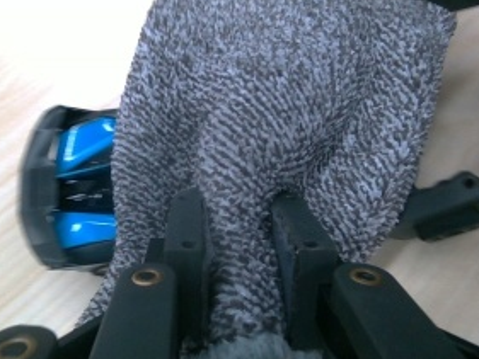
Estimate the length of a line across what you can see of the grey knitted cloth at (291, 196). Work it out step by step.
Physical size ≈ 8.0 cm
Edges: (114, 153), (395, 222)
Size in the image = √((395 - 114)² + (222 - 153)²) = 289 px
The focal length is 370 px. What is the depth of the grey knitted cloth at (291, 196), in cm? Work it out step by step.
Depth = focal length · physical size / size in the image = 370 · 8.0 / 289 = 10.2 cm
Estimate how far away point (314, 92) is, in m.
0.097
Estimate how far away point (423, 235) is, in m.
0.122
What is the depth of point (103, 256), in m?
0.123
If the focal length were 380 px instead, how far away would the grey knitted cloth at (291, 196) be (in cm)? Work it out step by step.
Depth = focal length · physical size / size in the image = 380 · 8.0 / 289 = 10.5 cm
